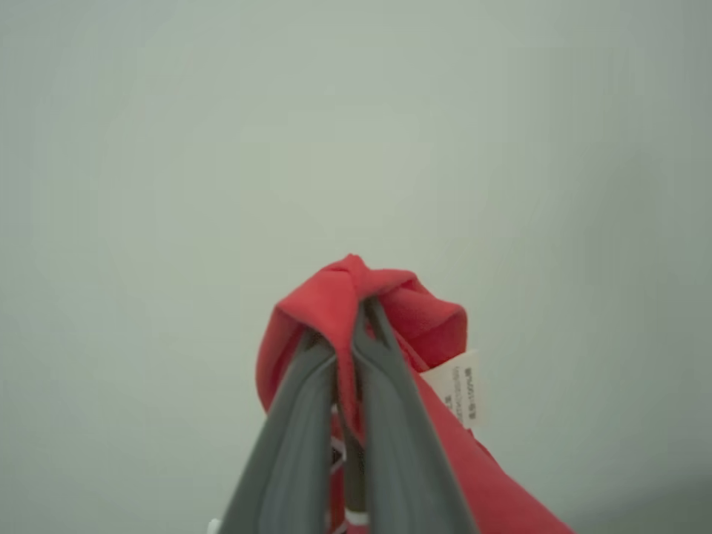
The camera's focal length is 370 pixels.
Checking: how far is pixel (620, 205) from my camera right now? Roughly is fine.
56 cm

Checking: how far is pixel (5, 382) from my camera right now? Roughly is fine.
43 cm

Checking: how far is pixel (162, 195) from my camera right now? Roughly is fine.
46 cm

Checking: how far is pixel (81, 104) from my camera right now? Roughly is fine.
44 cm

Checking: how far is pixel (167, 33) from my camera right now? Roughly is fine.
45 cm

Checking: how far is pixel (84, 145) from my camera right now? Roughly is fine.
44 cm

